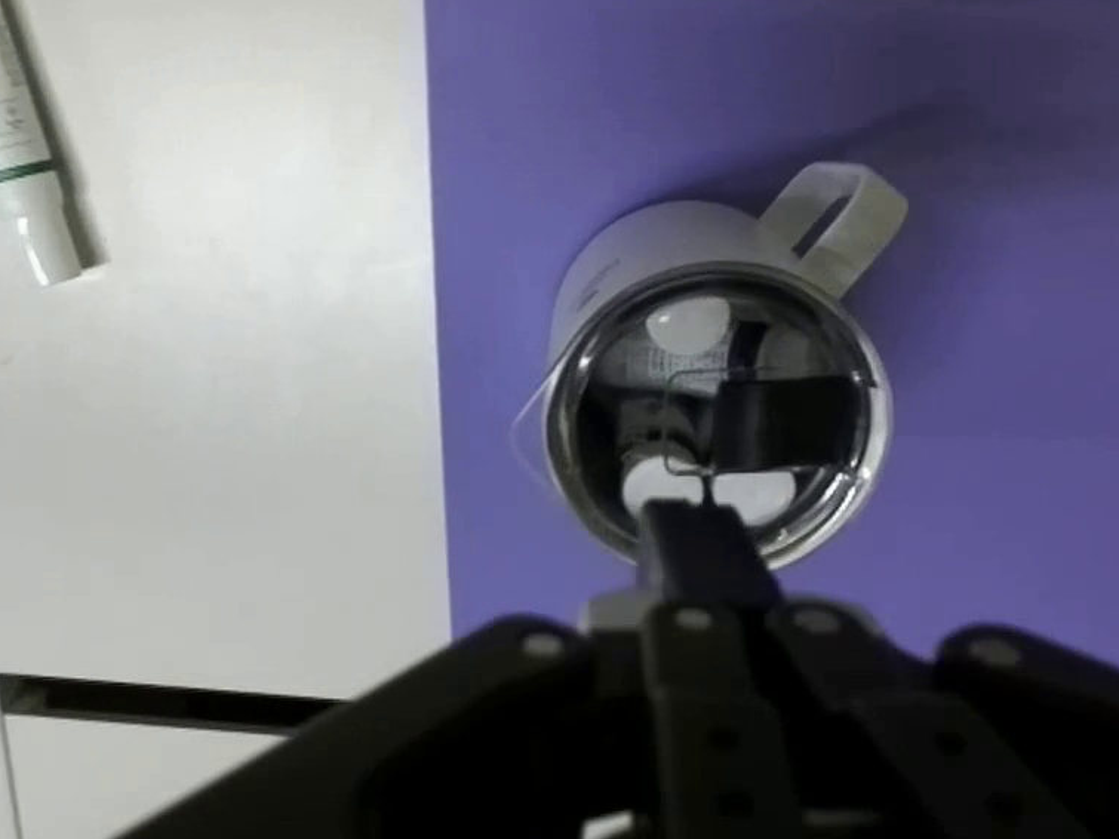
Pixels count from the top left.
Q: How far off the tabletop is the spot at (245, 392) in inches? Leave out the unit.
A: 0.0
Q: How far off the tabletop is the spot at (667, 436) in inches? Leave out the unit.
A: 3.5
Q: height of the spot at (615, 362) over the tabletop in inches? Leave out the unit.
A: 3.6
